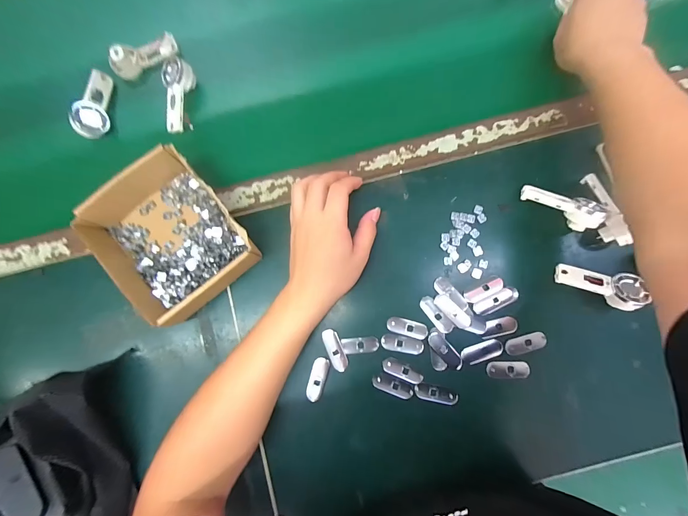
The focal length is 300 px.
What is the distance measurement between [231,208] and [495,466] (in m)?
0.46

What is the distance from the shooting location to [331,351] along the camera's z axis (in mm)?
373

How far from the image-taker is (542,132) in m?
0.40

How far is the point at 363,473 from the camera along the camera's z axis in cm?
35.8

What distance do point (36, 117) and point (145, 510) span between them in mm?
1384

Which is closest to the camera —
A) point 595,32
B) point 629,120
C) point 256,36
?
point 629,120

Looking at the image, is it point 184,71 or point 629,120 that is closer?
point 629,120

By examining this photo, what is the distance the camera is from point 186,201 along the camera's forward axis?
15.58 inches

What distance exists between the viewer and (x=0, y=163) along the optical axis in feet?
3.04

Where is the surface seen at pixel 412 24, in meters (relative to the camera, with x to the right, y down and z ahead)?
(0.117, -0.398, 0.518)

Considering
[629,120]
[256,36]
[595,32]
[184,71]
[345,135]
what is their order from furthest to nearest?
1. [345,135]
2. [256,36]
3. [184,71]
4. [595,32]
5. [629,120]

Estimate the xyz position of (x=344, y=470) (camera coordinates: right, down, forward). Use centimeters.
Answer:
(0.1, 25.3, 35.8)

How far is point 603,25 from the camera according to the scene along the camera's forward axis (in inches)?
12.90

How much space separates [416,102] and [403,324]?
0.43 m

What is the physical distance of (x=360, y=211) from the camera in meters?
0.39

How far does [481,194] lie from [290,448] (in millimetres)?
397

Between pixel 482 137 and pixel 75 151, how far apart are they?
1.46 meters

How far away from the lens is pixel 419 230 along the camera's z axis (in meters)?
0.39

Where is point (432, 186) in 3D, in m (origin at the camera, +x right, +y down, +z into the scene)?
(0.116, -0.092, 0.395)

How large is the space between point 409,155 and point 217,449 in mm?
403

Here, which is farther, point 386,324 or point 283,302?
point 386,324

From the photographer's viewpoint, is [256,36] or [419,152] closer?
[419,152]

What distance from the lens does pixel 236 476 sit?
324 millimetres
